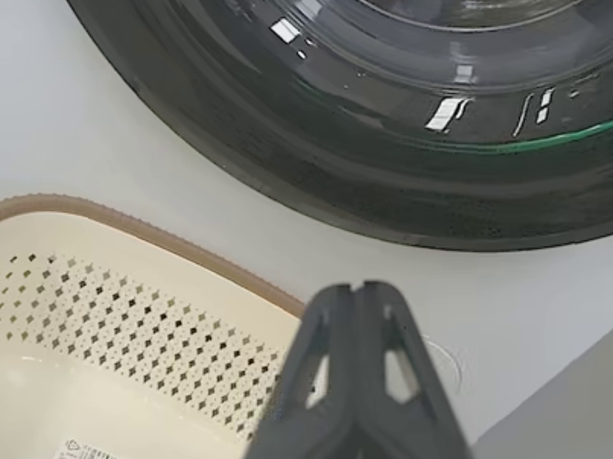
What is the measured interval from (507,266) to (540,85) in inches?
5.62

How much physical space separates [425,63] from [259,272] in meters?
0.207

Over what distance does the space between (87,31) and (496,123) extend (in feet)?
0.792

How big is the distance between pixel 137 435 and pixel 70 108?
236mm

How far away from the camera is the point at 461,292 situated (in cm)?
53.6

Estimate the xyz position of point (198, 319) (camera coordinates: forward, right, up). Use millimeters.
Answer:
(546, -76, -64)

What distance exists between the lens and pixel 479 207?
0.439 meters

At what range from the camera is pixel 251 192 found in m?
0.513

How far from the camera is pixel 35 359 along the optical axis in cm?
55.3

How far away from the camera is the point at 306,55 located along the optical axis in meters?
0.430

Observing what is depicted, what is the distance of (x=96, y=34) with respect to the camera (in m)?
0.422

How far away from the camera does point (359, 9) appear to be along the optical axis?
17.48 inches

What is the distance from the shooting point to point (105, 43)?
0.424 metres

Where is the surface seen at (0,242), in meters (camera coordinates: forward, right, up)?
(0.478, -0.188, -0.007)

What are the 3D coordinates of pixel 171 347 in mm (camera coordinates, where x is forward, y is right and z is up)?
(560, -98, -86)

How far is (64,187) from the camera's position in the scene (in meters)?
0.543
